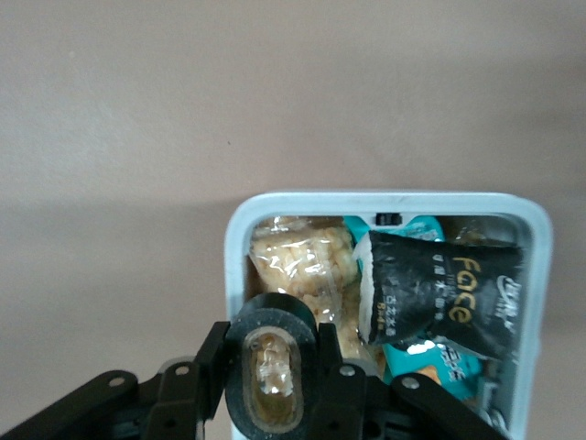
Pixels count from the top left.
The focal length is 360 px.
**Could you check if the spot at pixel 48,163 is closer to the camera than 40 centimeters?**
yep

**Say the depth of the tape roll at 271,316. Use a full sentence.**
The estimated depth of the tape roll at 271,316 from the camera is 14.2 centimeters.

**depth from camera for the wrapper at 449,293
Use a full sentence.**
The range from the camera to the wrapper at 449,293 is 16.2 centimeters.

**Can you tell how far the spot at pixel 548,83 is from the camera? Use a full sentence.**
In camera coordinates, the spot at pixel 548,83 has a depth of 26.1 centimeters.

**Distance of the spot at pixel 76,341 from the lens? Use a full sentence.**
The spot at pixel 76,341 sits 28.6 centimeters from the camera.

**What's the distance between the tape roll at 271,316 and the wrapper at 449,293? Use a full sentence.**
The distance of the tape roll at 271,316 from the wrapper at 449,293 is about 8.3 centimeters.

**60 centimeters — is the spot at pixel 169,132 closer than that to the camera?**
yep

